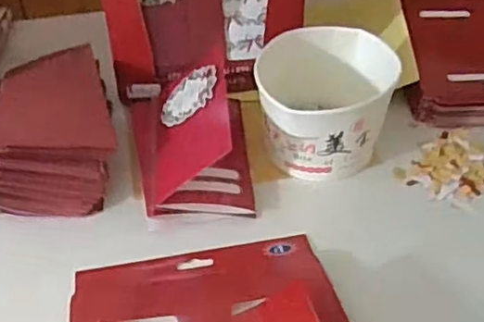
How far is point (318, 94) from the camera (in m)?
0.537
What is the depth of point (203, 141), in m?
0.549
